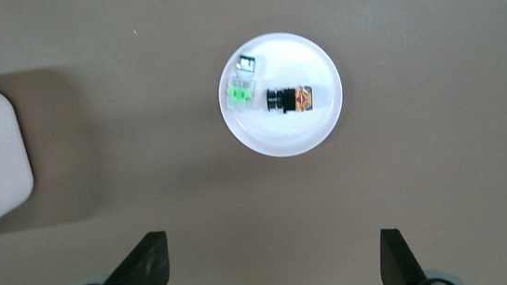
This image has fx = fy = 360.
Prompt: Gripper-to-plate at pixel x=290, y=61 alignment offset, please.
A: 0.1 inches to the right, 3.2 inches up
B: 0.1 inches to the right, 3.2 inches down
Response: A

Prompt: How deep is the plate at pixel x=290, y=61 relative to the fingertips, in the gripper's pointing direction?
A: 32.0 inches
B: 7.5 inches
C: 3.6 inches
D: 15.5 inches
Response: D

